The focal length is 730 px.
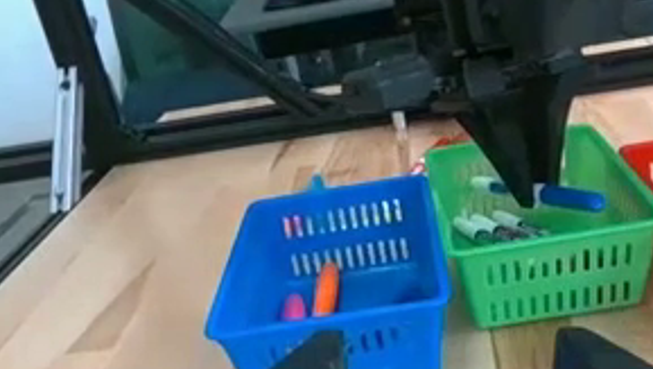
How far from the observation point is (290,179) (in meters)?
0.66

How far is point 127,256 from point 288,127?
10.13 inches

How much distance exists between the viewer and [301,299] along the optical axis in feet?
1.42

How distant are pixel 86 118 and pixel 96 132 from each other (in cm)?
1.6

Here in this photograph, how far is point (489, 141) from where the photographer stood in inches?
15.34

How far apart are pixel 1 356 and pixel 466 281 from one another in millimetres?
299

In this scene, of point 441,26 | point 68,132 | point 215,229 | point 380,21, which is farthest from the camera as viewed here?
point 380,21

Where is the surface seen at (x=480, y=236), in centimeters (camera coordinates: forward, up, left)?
(43.3, -3.1, -9.2)

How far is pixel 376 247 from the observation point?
0.46 m

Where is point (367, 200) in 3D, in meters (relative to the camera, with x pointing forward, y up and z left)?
(0.449, -0.010, -0.026)

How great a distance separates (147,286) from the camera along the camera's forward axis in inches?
20.48

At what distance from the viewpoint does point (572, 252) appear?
0.35 meters

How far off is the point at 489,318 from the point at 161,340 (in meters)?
0.20

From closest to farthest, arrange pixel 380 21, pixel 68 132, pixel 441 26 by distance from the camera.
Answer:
1. pixel 441 26
2. pixel 68 132
3. pixel 380 21

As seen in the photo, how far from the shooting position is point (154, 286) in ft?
1.70

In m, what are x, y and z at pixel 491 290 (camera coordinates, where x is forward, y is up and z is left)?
(0.365, -0.054, -0.084)

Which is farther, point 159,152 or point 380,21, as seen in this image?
point 380,21

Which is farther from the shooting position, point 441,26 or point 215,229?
point 215,229

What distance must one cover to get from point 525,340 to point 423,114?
402 mm

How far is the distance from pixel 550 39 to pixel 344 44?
2.394ft

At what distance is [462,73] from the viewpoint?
0.37 metres

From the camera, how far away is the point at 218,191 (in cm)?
67.1
